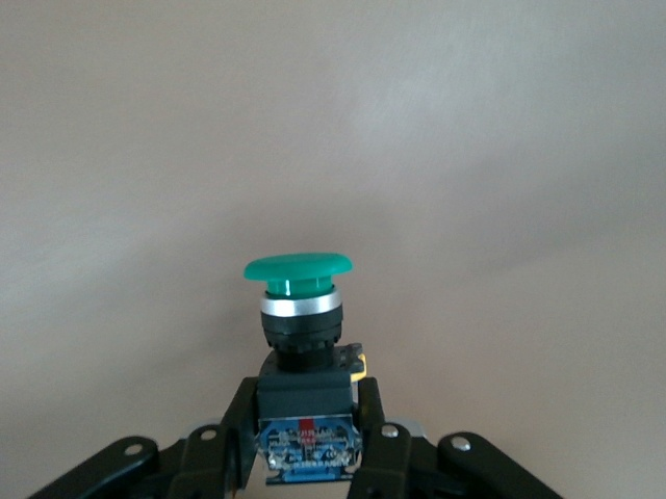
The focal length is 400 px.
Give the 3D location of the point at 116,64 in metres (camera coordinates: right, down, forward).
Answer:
(-0.154, -0.131, 0.281)

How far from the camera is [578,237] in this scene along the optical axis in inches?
11.89

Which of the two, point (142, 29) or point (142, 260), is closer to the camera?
point (142, 29)

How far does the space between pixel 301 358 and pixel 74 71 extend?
27.6cm

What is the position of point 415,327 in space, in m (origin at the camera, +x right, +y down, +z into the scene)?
(0.064, 0.061, 0.318)

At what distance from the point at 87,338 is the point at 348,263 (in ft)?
0.89

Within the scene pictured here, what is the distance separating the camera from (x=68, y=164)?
0.29 meters

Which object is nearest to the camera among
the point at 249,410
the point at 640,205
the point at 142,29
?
the point at 249,410

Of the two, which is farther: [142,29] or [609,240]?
[609,240]

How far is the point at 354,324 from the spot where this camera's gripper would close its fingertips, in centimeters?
15.6

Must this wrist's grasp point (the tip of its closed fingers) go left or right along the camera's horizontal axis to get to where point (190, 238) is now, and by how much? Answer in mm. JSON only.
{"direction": "left", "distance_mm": 99}

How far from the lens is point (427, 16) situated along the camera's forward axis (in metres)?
0.27

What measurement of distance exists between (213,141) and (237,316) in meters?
0.13

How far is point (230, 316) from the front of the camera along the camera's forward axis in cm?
31.8

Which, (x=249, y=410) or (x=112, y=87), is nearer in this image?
(x=249, y=410)

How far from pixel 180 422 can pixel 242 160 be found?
0.737ft

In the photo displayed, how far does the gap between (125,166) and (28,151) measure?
7.2 centimetres

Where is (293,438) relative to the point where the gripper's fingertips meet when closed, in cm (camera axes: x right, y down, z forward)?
(-0.4, 0.6, -2.4)

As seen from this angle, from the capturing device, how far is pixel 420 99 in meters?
0.28

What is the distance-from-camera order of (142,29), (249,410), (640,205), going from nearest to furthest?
(249,410) → (142,29) → (640,205)

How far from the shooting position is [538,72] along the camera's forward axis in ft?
0.91

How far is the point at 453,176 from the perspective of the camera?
294 mm

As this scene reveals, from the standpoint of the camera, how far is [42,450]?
0.34 meters

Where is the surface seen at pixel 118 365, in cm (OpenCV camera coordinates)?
(-17.8, 9.4, 32.8)

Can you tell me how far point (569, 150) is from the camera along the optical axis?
0.948 feet

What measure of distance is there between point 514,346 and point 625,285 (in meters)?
0.10

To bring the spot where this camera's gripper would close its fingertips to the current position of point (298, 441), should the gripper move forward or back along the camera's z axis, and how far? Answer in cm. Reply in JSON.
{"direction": "back", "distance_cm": 2.4}
